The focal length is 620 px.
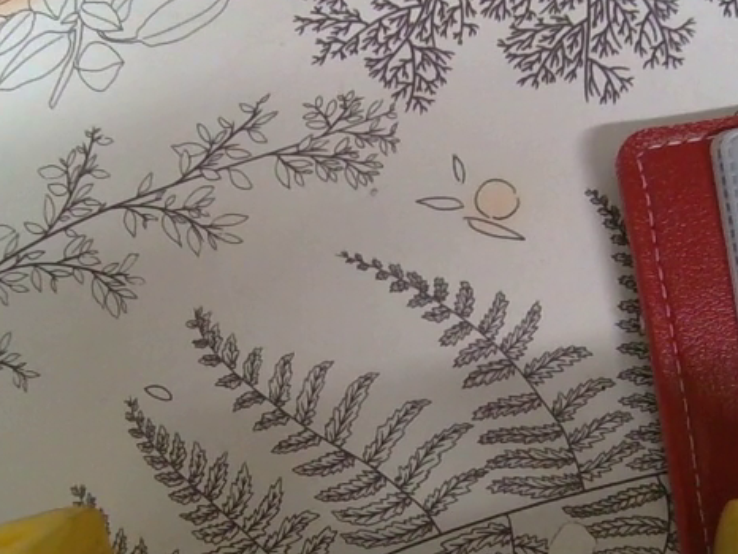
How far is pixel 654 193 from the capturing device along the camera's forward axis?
9.4cm

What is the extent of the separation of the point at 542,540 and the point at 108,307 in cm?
8.6

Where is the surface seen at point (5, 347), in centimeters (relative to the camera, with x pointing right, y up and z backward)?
(-6.7, -1.3, -11.6)

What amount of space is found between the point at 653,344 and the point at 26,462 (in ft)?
0.362

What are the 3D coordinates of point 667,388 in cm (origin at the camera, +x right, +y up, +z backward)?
(4.7, -1.7, -9.3)

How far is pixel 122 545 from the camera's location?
107 mm

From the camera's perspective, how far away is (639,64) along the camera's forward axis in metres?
0.105

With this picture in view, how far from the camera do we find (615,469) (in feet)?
0.318

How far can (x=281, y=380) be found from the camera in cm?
10.7

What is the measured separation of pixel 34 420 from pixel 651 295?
10.9 cm

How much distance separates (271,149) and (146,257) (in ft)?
0.098

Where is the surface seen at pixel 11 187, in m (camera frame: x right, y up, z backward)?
(-0.067, 0.017, -0.120)

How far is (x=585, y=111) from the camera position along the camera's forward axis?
106 mm

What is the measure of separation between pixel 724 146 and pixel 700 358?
0.033 metres

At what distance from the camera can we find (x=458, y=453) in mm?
101

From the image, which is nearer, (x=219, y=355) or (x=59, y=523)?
(x=59, y=523)

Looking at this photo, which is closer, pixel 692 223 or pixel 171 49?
pixel 692 223

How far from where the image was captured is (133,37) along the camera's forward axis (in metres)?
0.120

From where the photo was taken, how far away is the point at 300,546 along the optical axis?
0.337 feet

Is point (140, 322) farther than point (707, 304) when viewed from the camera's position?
Yes
